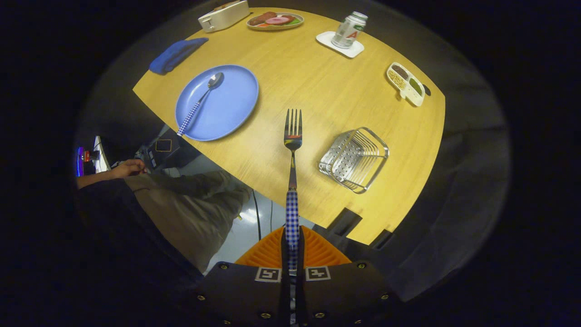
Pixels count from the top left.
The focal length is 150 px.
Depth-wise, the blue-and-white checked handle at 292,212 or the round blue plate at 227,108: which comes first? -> The blue-and-white checked handle, by the look of it.
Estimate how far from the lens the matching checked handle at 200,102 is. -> It's roughly 10.0 inches from the lens.
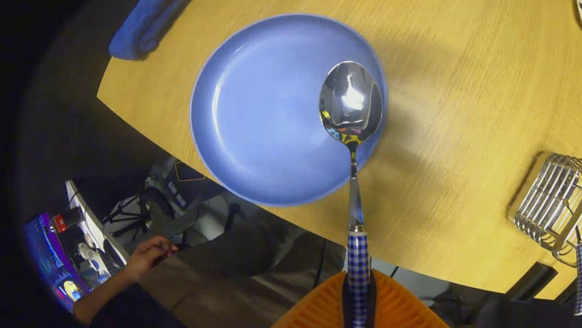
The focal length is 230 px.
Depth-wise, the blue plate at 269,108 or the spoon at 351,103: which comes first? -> The spoon, by the look of it.
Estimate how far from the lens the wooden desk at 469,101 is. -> It's roughly 6.7 inches from the lens.
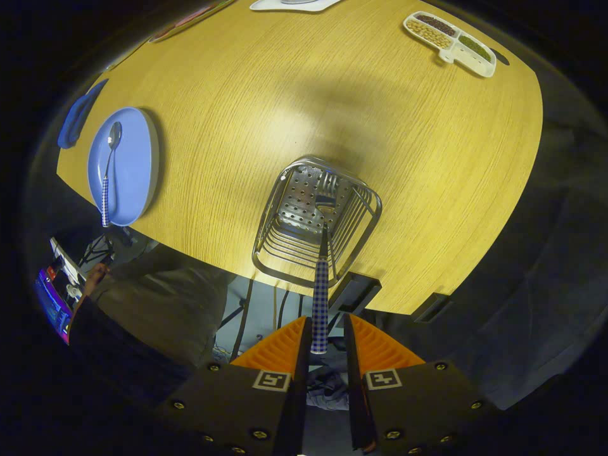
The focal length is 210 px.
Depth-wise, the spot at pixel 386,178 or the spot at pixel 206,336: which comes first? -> The spot at pixel 386,178, by the look of it.
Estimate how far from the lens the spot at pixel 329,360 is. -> It's roughly 31.3 inches from the lens.
